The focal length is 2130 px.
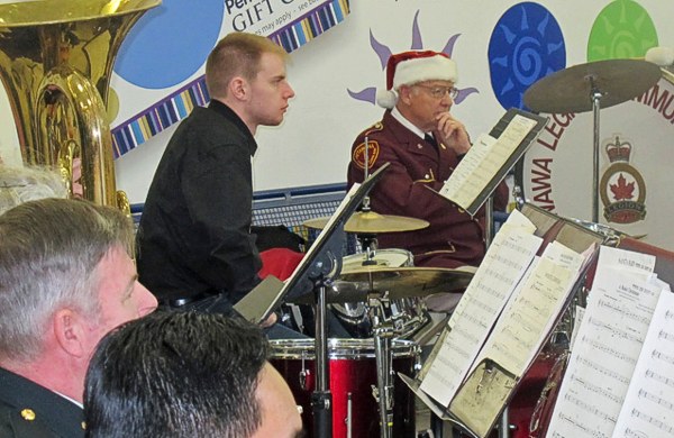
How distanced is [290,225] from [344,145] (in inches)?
22.1

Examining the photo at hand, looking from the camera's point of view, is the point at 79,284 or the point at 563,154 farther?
the point at 563,154

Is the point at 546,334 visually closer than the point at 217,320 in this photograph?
No

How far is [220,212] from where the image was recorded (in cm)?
651

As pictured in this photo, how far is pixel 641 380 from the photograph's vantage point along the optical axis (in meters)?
3.38

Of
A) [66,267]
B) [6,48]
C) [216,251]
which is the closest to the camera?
[66,267]

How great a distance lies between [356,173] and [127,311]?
549 cm

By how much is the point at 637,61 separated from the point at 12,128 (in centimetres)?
250

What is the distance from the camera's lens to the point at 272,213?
31.1 ft

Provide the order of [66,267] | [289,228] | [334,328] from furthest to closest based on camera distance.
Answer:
[289,228]
[334,328]
[66,267]

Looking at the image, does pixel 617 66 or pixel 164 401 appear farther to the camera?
pixel 617 66

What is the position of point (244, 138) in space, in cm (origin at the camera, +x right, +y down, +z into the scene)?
(-30, -26, 691)

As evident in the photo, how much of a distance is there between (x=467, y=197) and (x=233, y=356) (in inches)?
125

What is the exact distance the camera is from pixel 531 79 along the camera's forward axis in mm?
10300

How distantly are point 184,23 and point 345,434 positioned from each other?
133 inches

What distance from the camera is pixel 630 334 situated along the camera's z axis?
3.49 metres

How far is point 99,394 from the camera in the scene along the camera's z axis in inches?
87.2

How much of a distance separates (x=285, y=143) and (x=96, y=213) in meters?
6.22

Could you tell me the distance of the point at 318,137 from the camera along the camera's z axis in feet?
32.0

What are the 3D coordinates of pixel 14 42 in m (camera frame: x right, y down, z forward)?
(-0.82, -0.45, 5.43)

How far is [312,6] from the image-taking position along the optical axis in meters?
9.42

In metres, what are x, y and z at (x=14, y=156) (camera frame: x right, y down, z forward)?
(-0.97, -0.19, 6.42)

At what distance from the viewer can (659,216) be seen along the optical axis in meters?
10.0
